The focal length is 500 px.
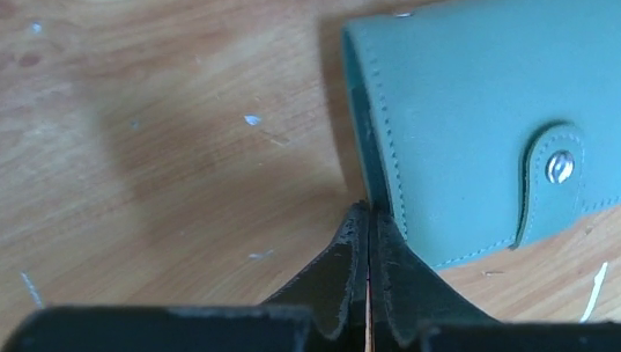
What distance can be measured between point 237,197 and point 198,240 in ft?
0.052

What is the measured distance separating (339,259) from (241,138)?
0.050 meters

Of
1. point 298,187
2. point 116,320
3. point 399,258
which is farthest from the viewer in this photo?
point 298,187

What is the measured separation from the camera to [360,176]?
14.8 centimetres

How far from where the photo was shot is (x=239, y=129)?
0.134 meters

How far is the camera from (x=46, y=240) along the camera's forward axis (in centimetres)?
13.1

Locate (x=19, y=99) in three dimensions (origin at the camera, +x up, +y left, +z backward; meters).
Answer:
(0.017, 0.064, -0.118)

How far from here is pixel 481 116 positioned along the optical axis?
13.0 cm

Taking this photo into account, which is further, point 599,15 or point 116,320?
point 599,15

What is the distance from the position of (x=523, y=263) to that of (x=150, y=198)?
13.1 cm

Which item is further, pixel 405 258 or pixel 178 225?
pixel 178 225

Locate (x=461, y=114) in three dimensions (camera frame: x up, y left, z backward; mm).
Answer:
(16, -40, -129)

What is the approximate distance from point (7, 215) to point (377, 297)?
0.303 feet

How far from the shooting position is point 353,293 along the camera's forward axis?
87 millimetres

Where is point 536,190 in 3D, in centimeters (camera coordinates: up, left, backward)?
(-0.4, -6.5, -13.8)

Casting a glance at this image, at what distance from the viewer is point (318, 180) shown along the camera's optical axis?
14.5 centimetres

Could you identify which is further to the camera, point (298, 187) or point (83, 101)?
point (298, 187)

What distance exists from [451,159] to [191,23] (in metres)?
0.074

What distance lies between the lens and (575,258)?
18.6 cm

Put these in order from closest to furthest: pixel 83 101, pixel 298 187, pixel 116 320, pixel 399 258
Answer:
pixel 116 320 → pixel 399 258 → pixel 83 101 → pixel 298 187

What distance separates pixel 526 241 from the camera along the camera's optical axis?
146 mm

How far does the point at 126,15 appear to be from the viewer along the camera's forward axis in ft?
0.388
